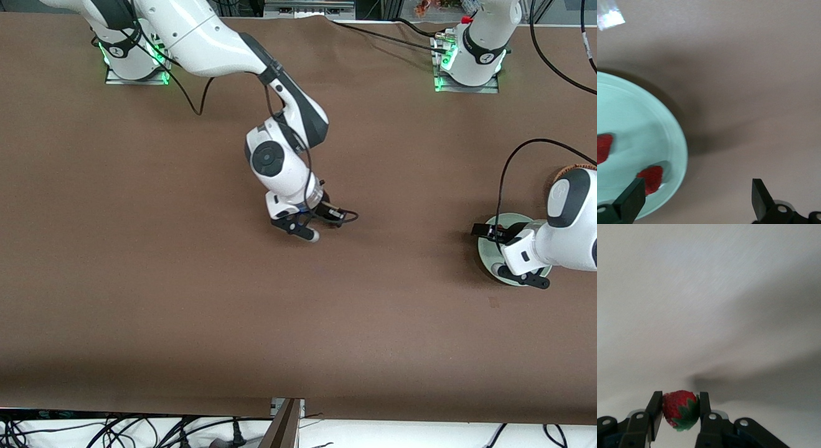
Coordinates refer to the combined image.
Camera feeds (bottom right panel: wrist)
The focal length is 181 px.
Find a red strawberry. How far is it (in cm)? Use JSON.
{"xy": [680, 410], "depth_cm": 13.8}
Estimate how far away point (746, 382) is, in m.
0.154
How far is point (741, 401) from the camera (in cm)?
16.1
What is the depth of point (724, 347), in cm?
15.3
